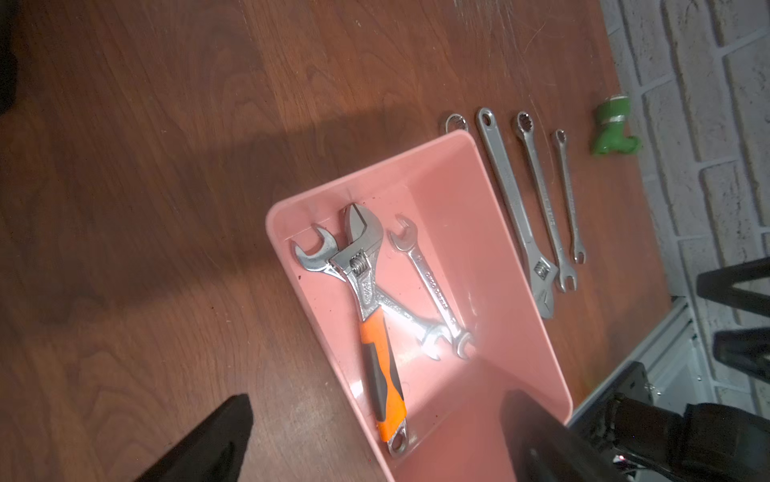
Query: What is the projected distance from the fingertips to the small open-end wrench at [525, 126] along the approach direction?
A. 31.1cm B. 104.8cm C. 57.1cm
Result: A
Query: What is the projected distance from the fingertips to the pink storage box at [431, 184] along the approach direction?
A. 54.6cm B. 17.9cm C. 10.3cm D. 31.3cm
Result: B
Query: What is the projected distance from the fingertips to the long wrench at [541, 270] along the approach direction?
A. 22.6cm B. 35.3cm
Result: A
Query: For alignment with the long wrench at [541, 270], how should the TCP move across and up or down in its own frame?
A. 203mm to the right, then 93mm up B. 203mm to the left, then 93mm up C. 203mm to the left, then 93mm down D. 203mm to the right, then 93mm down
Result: D
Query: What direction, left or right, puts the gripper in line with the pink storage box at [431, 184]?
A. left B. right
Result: B
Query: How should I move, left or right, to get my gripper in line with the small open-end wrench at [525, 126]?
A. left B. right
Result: B
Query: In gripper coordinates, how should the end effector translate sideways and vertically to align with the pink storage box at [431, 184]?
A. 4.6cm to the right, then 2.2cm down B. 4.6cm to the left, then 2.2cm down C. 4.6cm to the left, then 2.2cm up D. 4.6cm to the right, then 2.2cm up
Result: D
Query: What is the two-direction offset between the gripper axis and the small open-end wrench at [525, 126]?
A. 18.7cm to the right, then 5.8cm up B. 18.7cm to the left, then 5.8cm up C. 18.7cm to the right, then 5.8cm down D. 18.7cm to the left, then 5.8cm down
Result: A
